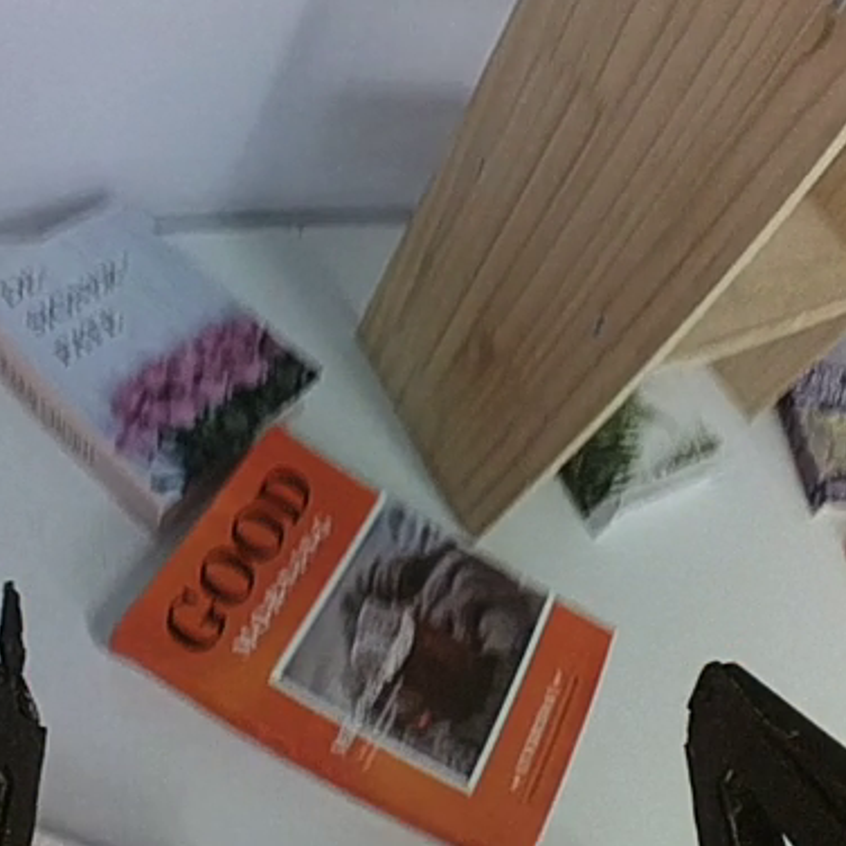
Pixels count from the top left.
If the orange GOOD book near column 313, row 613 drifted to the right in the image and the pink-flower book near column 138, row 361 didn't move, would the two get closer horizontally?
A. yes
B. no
B
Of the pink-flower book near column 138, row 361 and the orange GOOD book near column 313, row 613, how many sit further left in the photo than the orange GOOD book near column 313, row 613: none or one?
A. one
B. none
A
